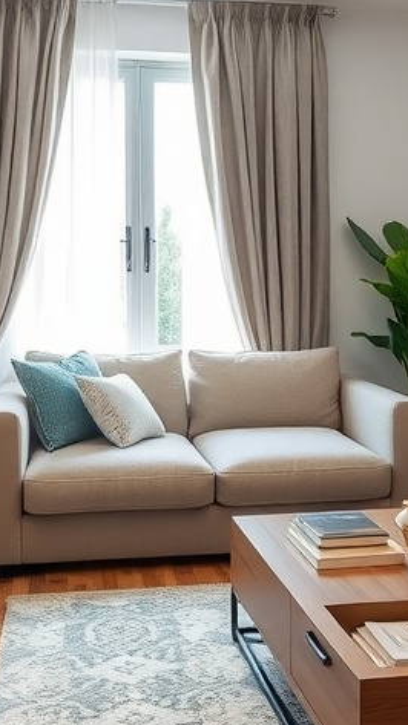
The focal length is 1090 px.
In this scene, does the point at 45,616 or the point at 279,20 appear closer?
the point at 45,616

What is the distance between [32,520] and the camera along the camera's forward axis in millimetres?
4159

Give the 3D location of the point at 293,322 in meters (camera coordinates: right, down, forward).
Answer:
(0.44, -0.20, 5.32)

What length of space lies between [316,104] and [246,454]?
192 cm

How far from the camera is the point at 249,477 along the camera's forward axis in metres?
4.23

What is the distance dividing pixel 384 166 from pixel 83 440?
217cm

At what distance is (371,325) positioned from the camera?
18.3 ft

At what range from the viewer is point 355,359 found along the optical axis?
18.3ft

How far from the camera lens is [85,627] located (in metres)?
3.57

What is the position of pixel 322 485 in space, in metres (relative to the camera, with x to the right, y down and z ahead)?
(0.47, 0.48, 4.26)

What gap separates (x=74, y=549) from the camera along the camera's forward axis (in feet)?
13.8

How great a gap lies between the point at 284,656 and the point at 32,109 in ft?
10.7

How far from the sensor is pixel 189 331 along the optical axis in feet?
18.0

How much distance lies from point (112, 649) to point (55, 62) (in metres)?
2.88

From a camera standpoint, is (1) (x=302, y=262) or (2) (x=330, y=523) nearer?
(2) (x=330, y=523)

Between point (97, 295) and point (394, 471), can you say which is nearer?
point (394, 471)

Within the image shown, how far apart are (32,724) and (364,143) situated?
358 centimetres

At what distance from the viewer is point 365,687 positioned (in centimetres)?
200

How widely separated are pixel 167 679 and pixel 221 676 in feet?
0.49

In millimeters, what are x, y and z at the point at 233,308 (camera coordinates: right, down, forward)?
(148, -264, 5316)

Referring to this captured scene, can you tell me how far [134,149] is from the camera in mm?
5417

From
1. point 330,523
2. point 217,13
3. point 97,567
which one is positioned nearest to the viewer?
point 330,523

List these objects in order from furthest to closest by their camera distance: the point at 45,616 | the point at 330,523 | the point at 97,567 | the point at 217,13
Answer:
the point at 217,13 > the point at 97,567 > the point at 45,616 > the point at 330,523
